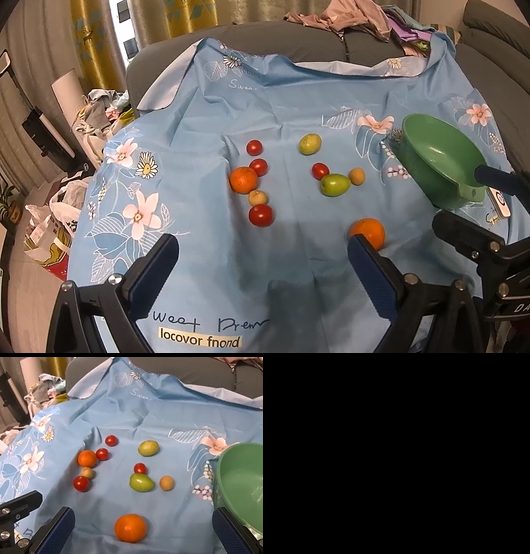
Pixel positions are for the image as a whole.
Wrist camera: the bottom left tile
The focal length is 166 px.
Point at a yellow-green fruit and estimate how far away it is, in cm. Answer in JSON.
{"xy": [148, 448], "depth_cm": 35.5}
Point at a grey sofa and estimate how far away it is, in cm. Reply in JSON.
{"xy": [171, 359], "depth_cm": 56.0}
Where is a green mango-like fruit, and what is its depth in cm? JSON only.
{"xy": [141, 482], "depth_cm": 28.8}
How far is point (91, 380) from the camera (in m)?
0.626
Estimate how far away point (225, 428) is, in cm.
43.4
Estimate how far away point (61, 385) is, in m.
0.692
